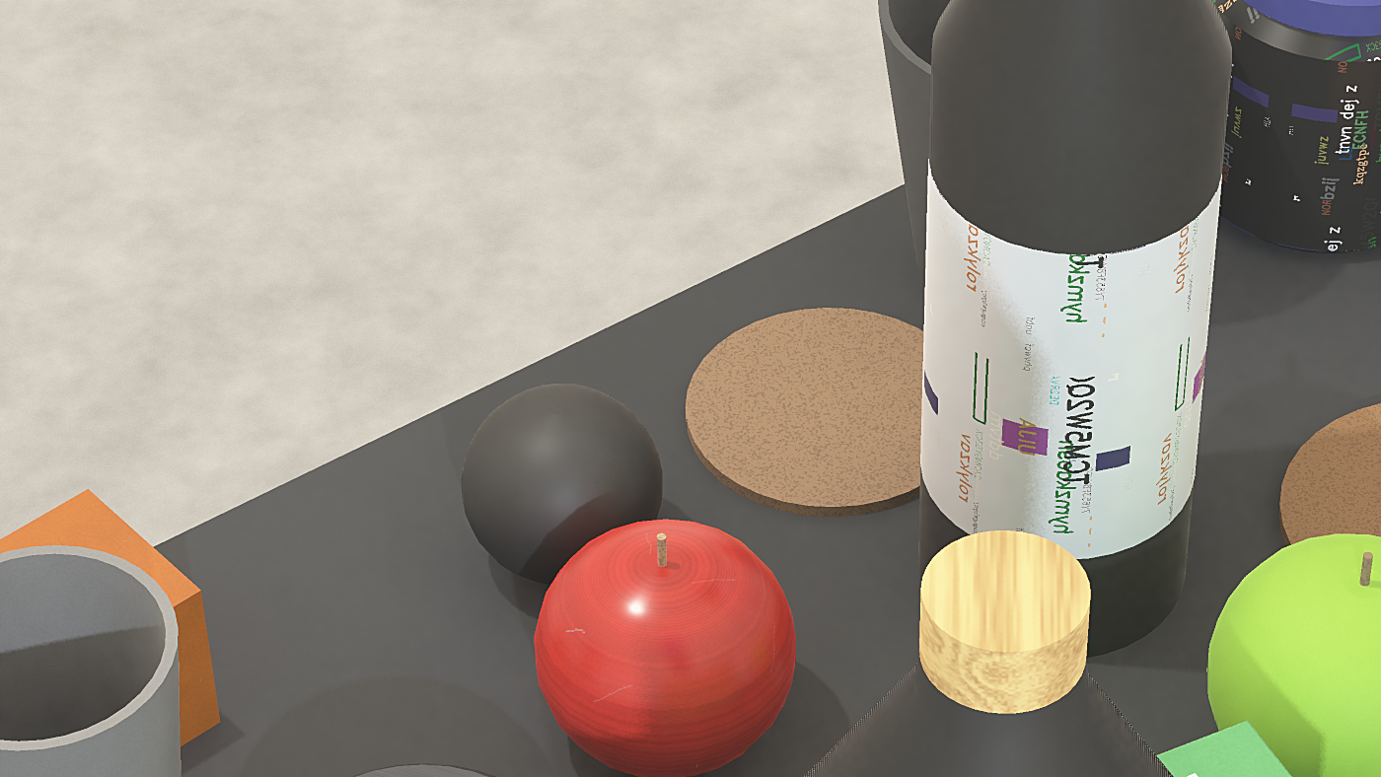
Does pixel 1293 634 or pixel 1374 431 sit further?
pixel 1374 431

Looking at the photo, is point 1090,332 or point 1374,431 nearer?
point 1090,332

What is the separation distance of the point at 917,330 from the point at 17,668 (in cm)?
32.1

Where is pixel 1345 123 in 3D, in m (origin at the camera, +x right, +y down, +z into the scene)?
(0.195, -0.079, 1.212)

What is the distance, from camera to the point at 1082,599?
720 mm

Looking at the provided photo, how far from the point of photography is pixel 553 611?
1079 mm

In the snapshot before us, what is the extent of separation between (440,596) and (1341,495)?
0.260 m

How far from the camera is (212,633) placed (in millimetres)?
1147

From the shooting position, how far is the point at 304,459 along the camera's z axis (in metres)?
2.453

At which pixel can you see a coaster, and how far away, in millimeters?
(813, 411), 1202 millimeters

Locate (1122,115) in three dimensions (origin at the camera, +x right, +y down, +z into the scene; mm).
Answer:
(106, -67, 1004)

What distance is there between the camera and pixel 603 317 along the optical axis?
100.05 inches

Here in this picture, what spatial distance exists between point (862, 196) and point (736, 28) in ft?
0.637

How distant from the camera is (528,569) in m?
1.134

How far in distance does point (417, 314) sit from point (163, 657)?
1.565 m

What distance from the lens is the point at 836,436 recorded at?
119.4 centimetres

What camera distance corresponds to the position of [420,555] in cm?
116.8
